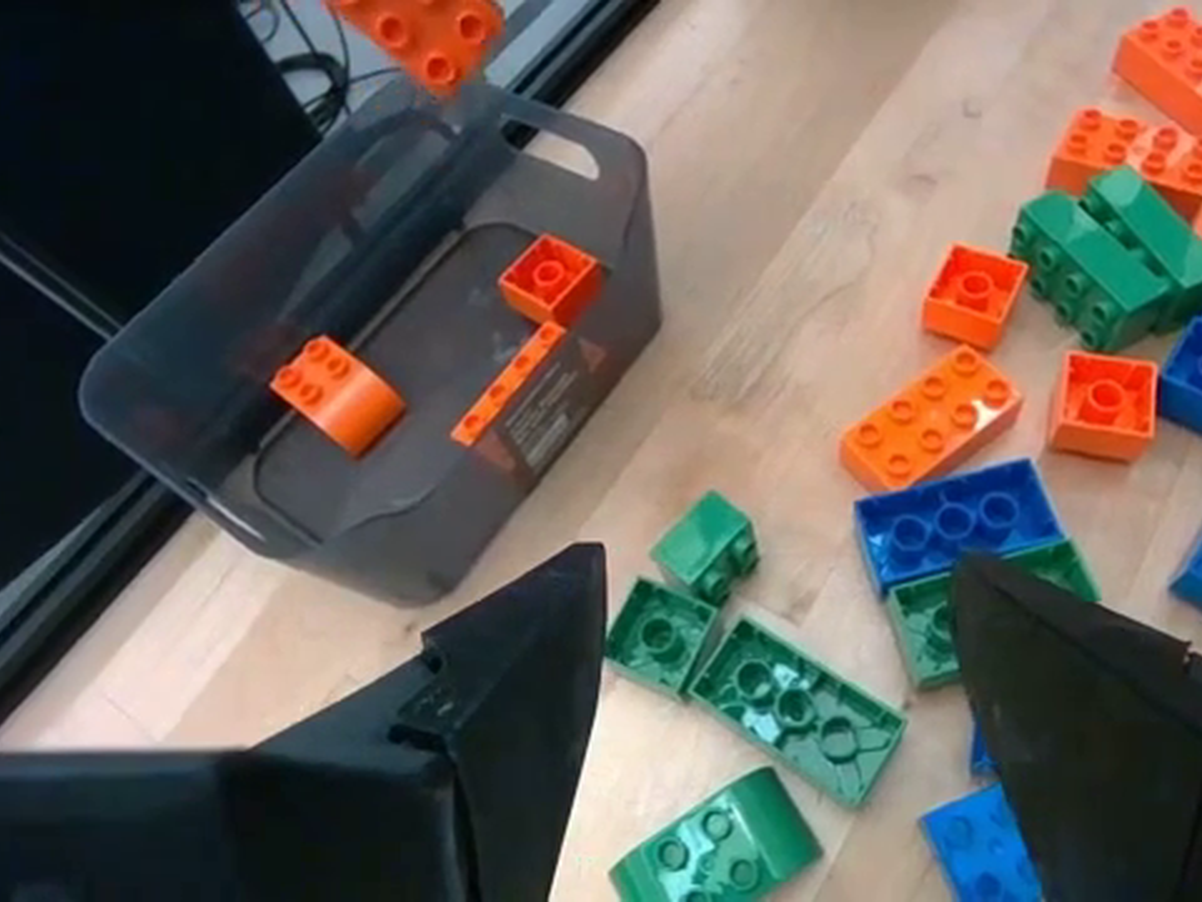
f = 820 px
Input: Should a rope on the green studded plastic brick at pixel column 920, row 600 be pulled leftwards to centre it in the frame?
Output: yes
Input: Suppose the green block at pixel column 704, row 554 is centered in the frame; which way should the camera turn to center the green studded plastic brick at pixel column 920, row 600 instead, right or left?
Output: right
